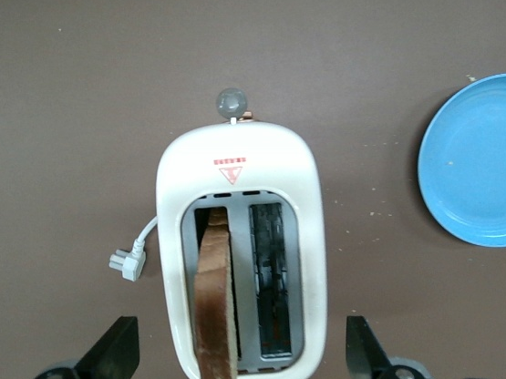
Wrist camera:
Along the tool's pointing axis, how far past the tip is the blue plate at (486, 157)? 258 millimeters
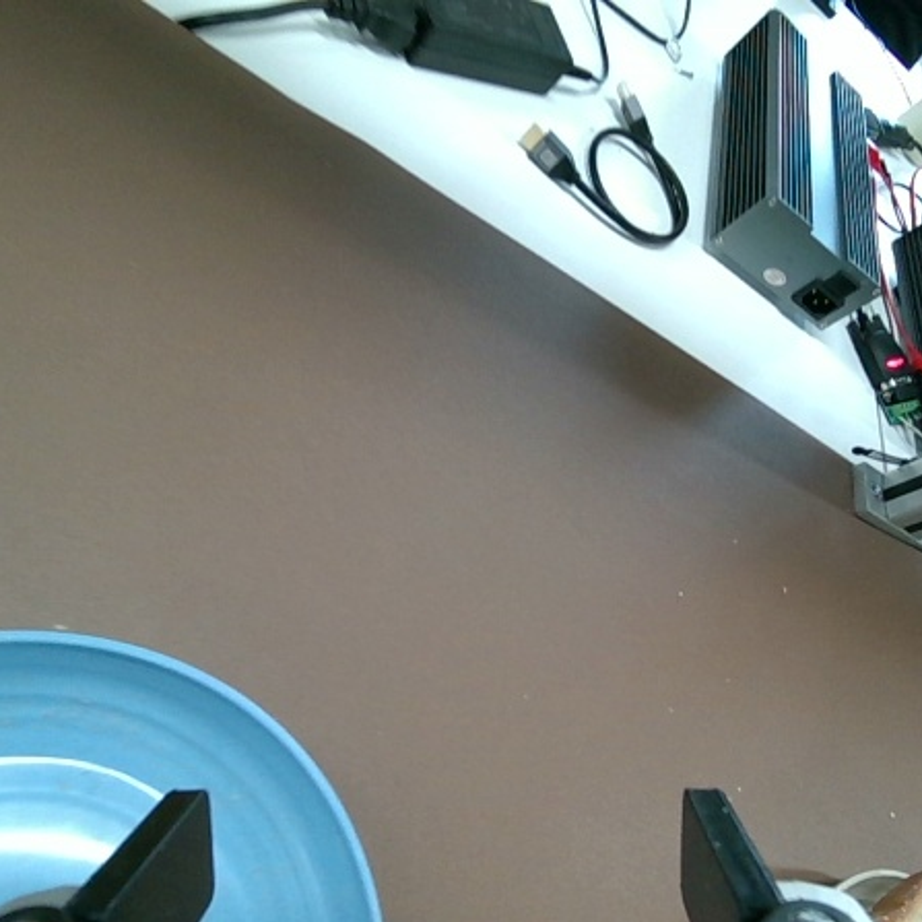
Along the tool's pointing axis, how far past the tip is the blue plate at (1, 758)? 46 millimeters
